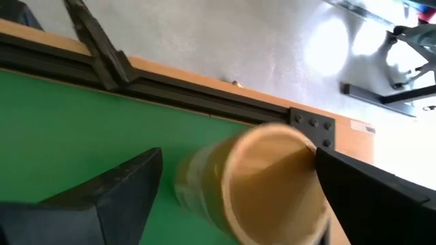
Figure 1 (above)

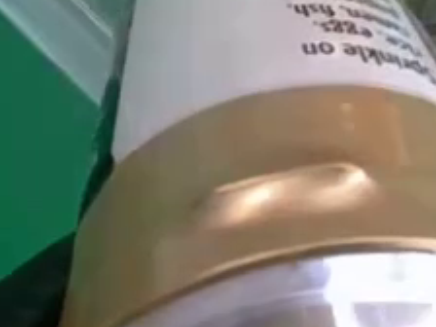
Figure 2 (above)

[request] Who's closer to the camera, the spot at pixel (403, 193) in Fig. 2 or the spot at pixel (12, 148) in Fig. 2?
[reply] The spot at pixel (403, 193) in Fig. 2.
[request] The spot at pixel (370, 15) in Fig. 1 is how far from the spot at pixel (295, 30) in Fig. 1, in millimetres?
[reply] 774 millimeters.
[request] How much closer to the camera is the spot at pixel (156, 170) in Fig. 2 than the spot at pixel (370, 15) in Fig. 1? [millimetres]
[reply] 1615 millimeters.
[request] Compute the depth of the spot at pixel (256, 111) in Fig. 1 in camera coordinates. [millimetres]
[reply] 215 millimeters.
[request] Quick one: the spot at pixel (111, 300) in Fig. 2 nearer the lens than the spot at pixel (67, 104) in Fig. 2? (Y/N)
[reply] Y.
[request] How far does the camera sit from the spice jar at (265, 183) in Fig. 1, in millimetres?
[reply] 99 millimeters.
